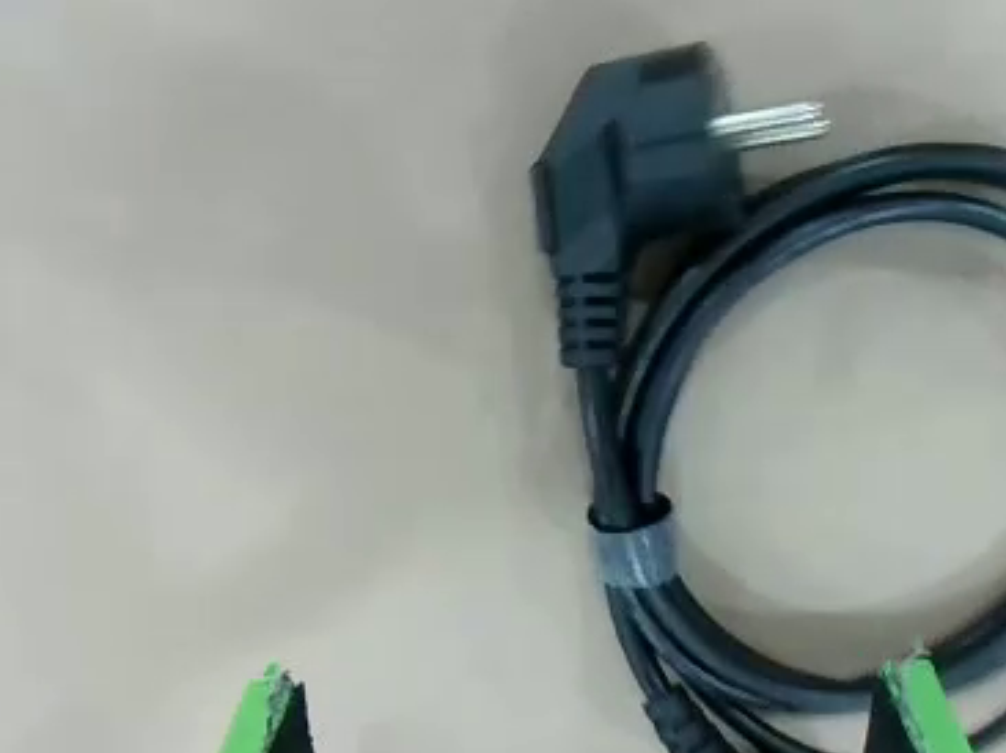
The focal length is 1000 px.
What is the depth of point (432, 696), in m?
0.229
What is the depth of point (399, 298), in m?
0.204
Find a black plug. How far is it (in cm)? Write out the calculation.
Pixel: (639, 166)
Edges: (562, 115), (687, 230)
Span in pixels = sqrt((687 - 562)^2 + (230 - 115)^2) = 170 px
True span: about 3.3 cm
Distance from the camera = focal length * true span / span in pixels = 1000 * 3.3 / 170 = 19.4 cm
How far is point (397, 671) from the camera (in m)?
0.226
